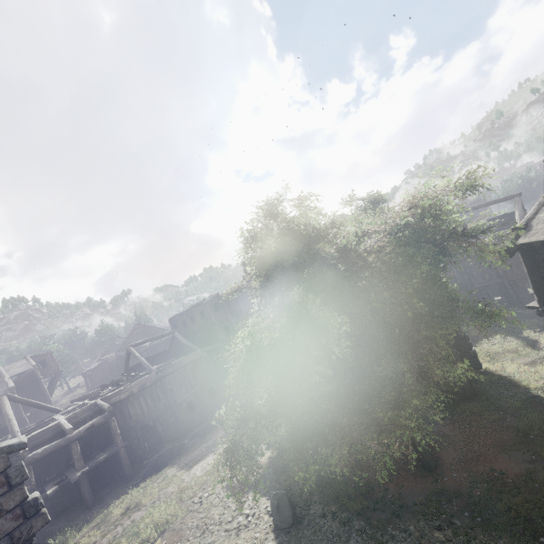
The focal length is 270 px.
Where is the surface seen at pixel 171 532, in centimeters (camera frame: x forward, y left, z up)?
(1173, 434, -1123)

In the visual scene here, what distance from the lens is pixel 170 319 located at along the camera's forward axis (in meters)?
35.4

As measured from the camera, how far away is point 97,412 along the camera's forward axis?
792 inches

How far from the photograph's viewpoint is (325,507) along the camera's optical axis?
10086 mm

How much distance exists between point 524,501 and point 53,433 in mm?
24645

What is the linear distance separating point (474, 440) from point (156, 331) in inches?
1666

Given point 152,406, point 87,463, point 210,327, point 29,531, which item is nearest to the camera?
point 29,531

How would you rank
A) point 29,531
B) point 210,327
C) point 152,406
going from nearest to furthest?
point 29,531, point 152,406, point 210,327

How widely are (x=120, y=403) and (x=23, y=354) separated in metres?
54.3

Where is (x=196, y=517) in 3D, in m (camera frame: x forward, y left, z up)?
(12.09, 3.34, -10.90)

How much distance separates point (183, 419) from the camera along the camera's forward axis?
23.8 meters

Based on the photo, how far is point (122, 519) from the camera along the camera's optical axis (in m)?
13.9

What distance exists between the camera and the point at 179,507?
13.2 meters

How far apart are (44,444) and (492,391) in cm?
2665

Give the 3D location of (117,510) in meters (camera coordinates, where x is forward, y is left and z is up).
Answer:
(14.66, 8.31, -12.85)

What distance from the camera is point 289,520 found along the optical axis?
9.80 metres

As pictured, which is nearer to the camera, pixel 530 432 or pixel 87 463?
pixel 530 432

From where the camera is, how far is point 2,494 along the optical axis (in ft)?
21.0

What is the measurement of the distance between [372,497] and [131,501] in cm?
1330

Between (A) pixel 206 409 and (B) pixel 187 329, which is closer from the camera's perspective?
(A) pixel 206 409

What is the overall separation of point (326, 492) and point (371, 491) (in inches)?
71.9

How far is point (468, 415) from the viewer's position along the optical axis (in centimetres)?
1201

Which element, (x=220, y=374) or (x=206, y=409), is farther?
(x=220, y=374)
